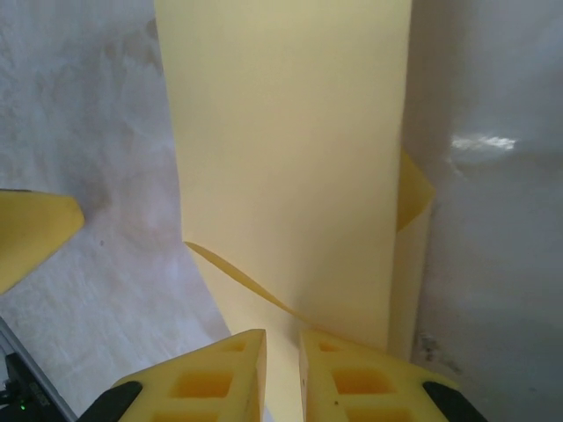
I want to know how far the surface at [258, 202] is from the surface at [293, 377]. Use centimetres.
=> 5.5 cm
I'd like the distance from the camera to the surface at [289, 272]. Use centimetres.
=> 9.8 cm
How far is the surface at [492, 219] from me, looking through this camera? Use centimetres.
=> 7.1 cm
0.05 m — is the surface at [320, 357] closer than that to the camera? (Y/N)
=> N
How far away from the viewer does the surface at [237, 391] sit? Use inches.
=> 2.4 in
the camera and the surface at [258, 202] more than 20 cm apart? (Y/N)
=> N
